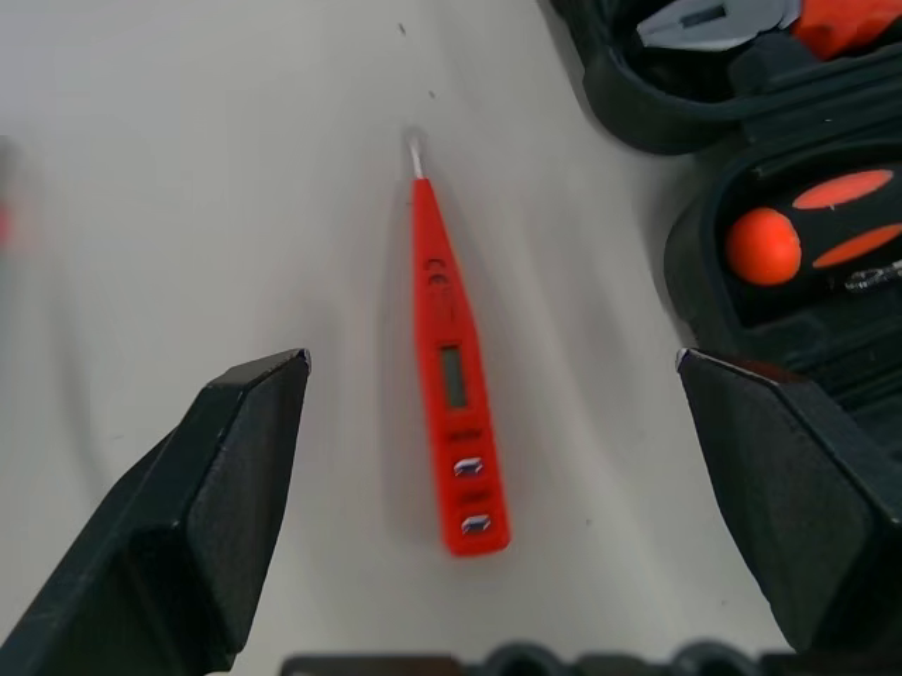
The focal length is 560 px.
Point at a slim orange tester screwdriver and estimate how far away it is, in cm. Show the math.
Position in the image: (448, 378)
Edges: (418, 139), (479, 554)
Size in pixels = √((479 - 418)² + (554 - 139)²) = 419 px
Real size ≈ 11.8 cm
Distance = focal length · real size / size in pixels = 560 · 11.8 / 419 = 15.8 cm
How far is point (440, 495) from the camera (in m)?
0.140
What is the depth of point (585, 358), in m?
0.160
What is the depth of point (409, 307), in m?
0.157
